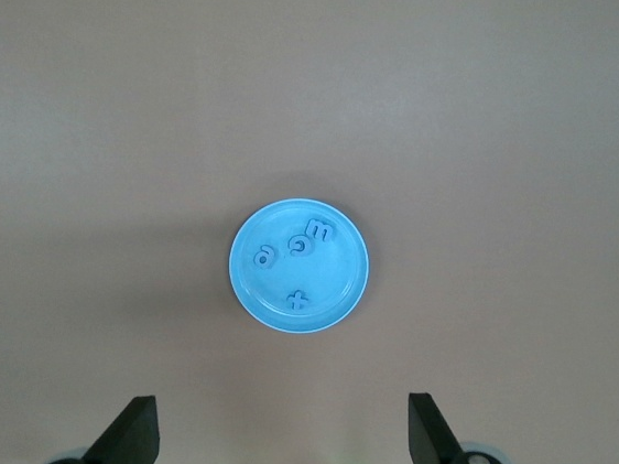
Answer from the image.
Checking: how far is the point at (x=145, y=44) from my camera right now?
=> I'd estimate 57.6 centimetres.
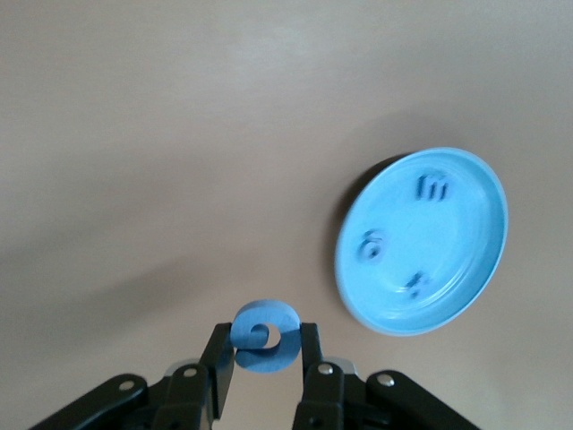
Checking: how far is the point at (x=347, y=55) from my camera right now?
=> I'd estimate 30.0 centimetres.
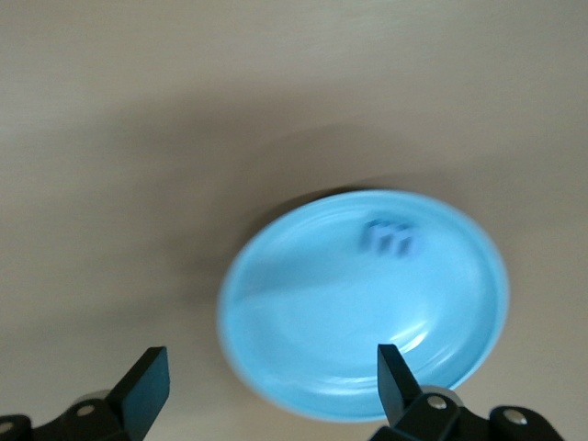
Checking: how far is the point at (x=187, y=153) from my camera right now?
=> I'd estimate 22.6 centimetres.
